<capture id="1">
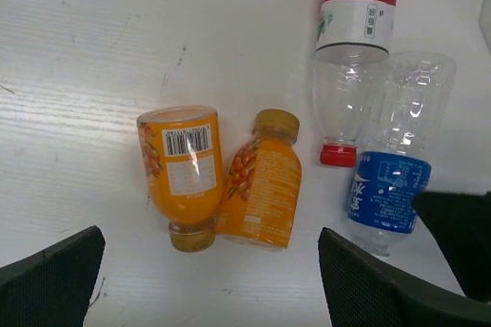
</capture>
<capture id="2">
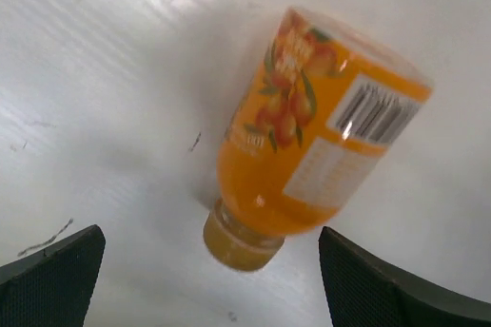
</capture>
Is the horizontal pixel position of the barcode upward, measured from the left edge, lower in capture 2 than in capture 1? no
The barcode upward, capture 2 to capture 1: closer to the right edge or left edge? left edge
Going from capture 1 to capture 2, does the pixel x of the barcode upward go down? no
